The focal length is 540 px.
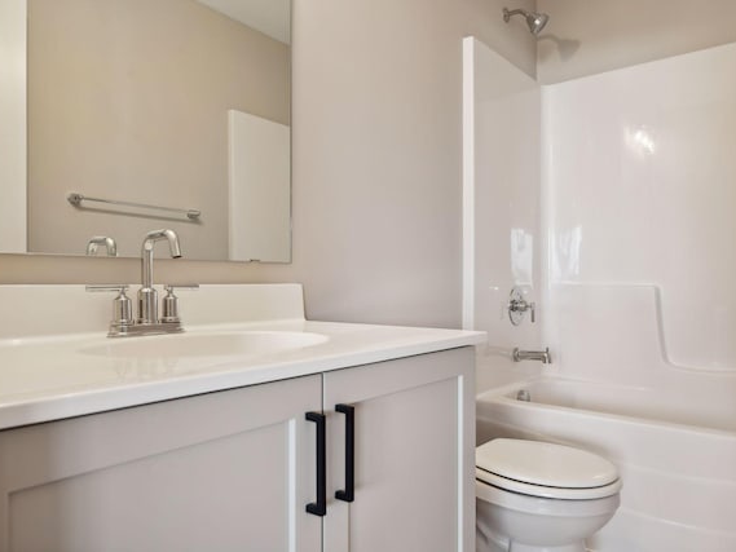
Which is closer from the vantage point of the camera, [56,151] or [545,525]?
[56,151]

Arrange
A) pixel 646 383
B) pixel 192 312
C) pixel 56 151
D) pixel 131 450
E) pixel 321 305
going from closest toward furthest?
pixel 131 450 < pixel 56 151 < pixel 192 312 < pixel 321 305 < pixel 646 383

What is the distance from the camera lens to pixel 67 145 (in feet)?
3.45

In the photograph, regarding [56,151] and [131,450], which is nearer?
[131,450]

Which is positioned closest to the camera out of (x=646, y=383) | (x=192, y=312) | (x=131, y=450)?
(x=131, y=450)

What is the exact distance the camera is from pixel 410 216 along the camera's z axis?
187cm

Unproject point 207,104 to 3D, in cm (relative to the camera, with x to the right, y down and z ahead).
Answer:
(-38, -41, 130)

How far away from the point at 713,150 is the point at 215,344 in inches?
87.2

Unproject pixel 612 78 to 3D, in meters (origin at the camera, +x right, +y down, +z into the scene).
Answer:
(1.14, -0.92, 2.51)

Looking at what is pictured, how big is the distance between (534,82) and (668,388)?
153cm

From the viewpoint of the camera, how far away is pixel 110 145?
3.67ft

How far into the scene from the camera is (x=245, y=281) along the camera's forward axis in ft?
4.53

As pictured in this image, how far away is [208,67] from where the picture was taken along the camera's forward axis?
131cm

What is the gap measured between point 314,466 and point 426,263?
4.05 ft

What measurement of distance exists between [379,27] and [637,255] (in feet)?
5.06

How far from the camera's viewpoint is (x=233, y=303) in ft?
4.33

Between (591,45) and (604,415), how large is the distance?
1836 mm

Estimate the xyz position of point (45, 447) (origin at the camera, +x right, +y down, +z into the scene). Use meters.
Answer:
(-0.30, 0.16, 0.51)

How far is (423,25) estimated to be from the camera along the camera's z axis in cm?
193

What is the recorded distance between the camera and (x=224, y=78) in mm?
1344

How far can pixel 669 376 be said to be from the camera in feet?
7.60

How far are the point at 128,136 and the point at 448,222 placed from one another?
3.94ft

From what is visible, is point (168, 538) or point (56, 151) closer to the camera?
point (168, 538)
